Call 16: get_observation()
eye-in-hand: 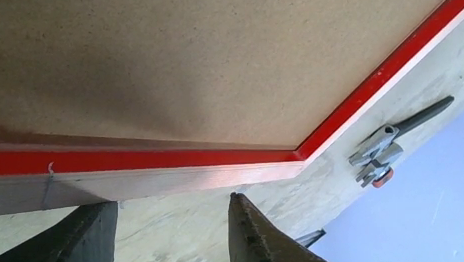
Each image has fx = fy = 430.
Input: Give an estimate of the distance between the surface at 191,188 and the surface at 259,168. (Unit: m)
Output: 0.044 m.
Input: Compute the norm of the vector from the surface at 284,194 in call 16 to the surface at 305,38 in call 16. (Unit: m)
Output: 0.245 m.
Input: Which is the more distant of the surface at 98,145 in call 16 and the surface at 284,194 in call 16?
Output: The surface at 284,194 in call 16.
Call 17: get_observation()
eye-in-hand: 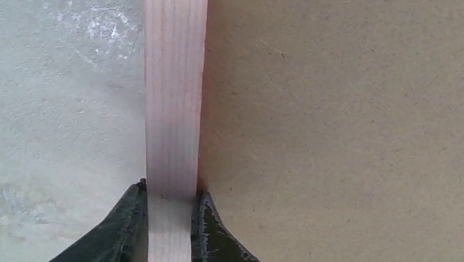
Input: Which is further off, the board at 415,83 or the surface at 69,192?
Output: The surface at 69,192.
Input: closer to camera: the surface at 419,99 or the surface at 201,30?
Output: The surface at 201,30.
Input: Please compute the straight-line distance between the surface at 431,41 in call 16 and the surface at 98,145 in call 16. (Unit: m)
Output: 0.165 m.
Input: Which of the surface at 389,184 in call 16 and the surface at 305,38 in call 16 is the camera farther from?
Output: The surface at 389,184 in call 16.
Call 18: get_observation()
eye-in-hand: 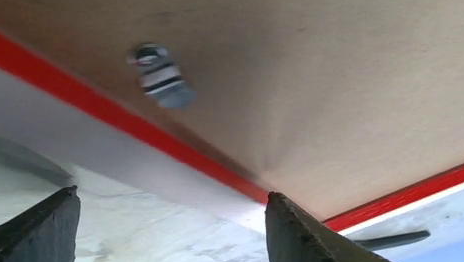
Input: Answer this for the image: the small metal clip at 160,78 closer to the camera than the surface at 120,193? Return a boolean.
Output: True
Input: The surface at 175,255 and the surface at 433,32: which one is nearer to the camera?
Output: The surface at 433,32.
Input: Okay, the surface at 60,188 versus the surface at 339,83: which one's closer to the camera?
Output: The surface at 339,83.
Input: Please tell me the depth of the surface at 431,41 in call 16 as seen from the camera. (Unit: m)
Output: 0.209 m.
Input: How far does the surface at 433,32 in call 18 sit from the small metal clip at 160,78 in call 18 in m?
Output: 0.067 m.
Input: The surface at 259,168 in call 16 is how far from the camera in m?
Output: 0.198 m.
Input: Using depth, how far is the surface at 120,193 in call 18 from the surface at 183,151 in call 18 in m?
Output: 0.056 m.
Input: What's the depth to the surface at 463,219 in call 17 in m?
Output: 0.186 m.
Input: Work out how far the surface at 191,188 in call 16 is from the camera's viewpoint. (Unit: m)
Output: 0.165 m.
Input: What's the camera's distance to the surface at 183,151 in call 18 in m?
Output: 0.117 m.
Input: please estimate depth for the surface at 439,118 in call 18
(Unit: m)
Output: 0.161 m.
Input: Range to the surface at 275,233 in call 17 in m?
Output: 0.188 m.
